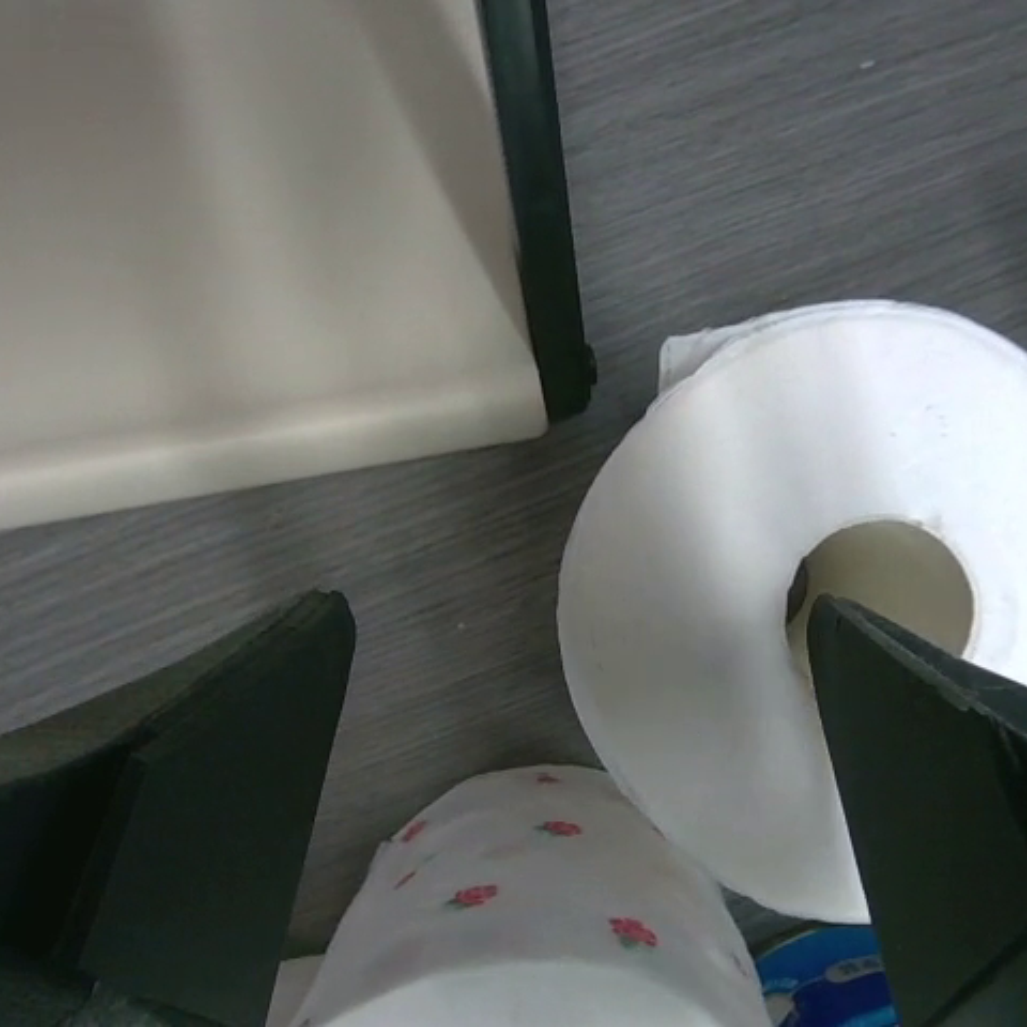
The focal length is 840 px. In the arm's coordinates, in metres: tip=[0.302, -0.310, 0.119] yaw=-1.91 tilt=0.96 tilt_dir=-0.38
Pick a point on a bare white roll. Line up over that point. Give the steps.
Bare white roll: at (886, 433)
Spot straight below the gripper: (578, 620)
Error right in the picture ≈ 0.055 m
Error up in the picture ≈ 0.032 m
Picture right, in the arm's axes = (cos(yaw), sin(yaw)) = (cos(-1.91), sin(-1.91)) = (-0.333, -0.943)
Picture up, in the arm's axes = (-sin(yaw), cos(yaw)) = (0.943, -0.333)
Move = error right × picture right + error up × picture up = 0.055 × (-0.333, -0.943) + 0.032 × (0.943, -0.333) = (0.012, -0.063) m
Target = tip + move = (0.302, -0.310) + (0.012, -0.063) = (0.314, -0.373) m
Distance to move = √(0.012² + (-0.063)²) = 0.064 m
Lined up before the move (within 0.02 m)? 0.064 ≥ 0.02, so no
